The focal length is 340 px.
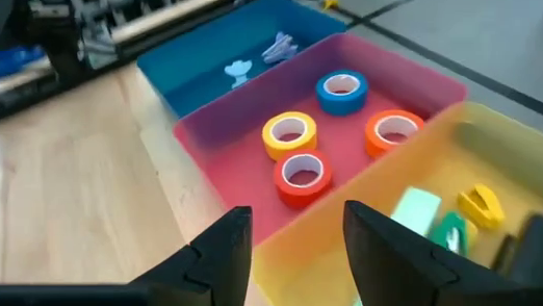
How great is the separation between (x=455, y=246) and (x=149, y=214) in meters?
0.306

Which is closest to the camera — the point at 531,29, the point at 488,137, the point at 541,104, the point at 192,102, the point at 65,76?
the point at 488,137

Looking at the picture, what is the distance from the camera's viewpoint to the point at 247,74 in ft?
1.734

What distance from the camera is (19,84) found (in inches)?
23.58

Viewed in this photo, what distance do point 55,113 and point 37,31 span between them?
195 mm

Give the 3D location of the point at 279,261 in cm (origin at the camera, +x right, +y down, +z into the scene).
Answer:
(0.6, 9.0, 27.6)

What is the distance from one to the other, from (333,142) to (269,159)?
7.9 centimetres

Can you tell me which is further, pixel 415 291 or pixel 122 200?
pixel 122 200

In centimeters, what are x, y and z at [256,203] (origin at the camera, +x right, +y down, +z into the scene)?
(-1.7, 5.5, 36.2)

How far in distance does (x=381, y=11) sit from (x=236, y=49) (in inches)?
83.16

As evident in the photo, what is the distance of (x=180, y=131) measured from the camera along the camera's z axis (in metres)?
0.372

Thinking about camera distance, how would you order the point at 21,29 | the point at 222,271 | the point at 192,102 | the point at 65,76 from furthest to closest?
the point at 65,76, the point at 192,102, the point at 21,29, the point at 222,271

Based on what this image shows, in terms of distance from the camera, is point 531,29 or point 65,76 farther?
point 531,29

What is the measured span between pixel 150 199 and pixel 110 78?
1.039 ft

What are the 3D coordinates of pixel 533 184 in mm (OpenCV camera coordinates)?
(235, 29, 303)

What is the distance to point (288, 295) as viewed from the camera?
0.953 feet

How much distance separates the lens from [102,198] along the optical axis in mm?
406

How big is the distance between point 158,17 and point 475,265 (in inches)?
30.64

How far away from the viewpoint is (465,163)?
34.8cm

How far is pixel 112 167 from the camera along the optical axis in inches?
17.37

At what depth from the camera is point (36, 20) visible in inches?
15.27

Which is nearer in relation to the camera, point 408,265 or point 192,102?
point 408,265

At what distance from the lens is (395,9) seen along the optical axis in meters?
2.331
